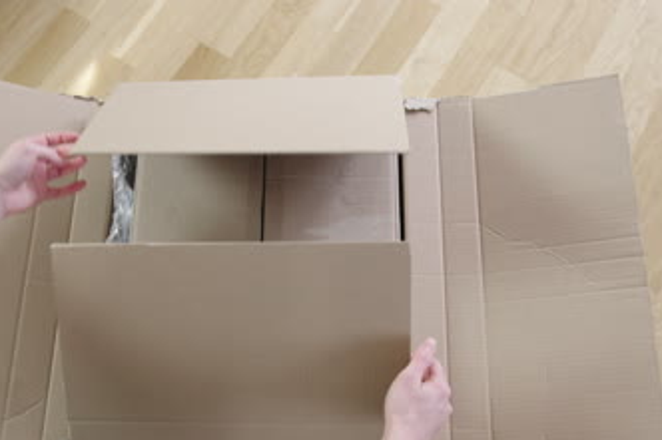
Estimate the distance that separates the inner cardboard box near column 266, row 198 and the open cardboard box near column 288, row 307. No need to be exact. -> Measured point to point, the inner cardboard box near column 266, row 198 and the open cardboard box near column 288, row 307 are 29 centimeters apart.
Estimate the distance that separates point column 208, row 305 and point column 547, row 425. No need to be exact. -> Measured point to point, point column 208, row 305 and point column 547, row 425 are 51 centimeters apart.
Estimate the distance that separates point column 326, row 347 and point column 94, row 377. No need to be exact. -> Measured point to point, point column 326, row 347 and point column 94, row 377 are 33 centimeters apart.
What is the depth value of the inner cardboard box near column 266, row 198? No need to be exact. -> Measured from the camera, the inner cardboard box near column 266, row 198 is 149 centimeters away.
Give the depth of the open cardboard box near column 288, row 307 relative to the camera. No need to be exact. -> The open cardboard box near column 288, row 307 has a depth from the camera of 126 centimeters.
